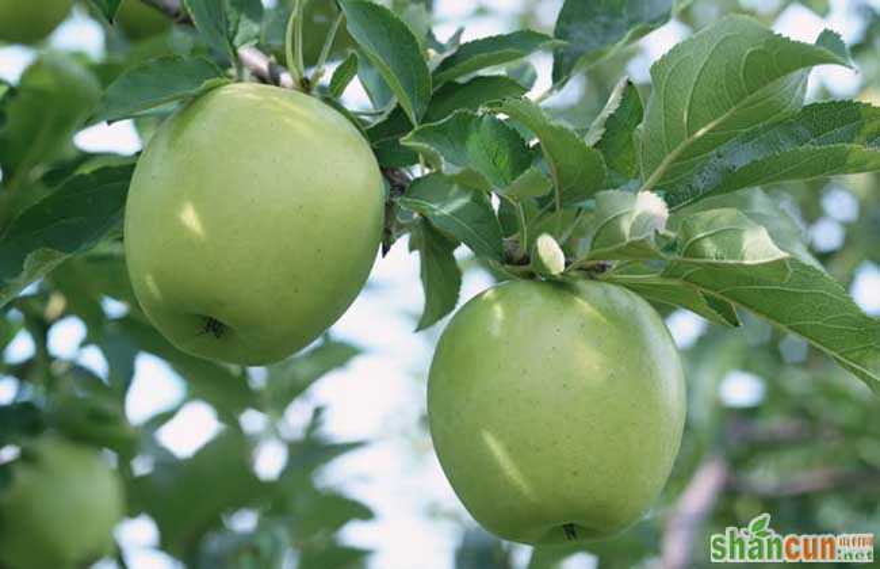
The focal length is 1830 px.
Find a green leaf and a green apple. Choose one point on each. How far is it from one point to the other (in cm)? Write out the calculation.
Green leaf: at (720, 92), depth ≈ 55.5 cm
Green apple: at (252, 224), depth ≈ 52.5 cm
Difference across the image ≈ 14.5 cm
Depth difference = 55.5 − 52.5 = 3.0 cm
Total distance = √(difference across the image² + depth difference²) = √(14.5² + 3.0²) = 14.8 cm
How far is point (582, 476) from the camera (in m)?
0.539
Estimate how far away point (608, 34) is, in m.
0.664
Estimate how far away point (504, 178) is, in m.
0.552
